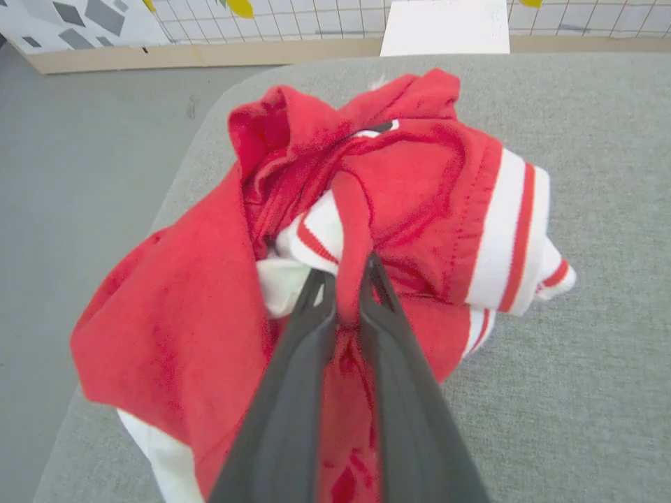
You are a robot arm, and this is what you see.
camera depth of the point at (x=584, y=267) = 163 mm
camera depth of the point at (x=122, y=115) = 925 mm
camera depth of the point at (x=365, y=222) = 99 mm
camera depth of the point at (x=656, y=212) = 168 mm
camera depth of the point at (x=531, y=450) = 138 mm
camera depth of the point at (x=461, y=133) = 103 mm
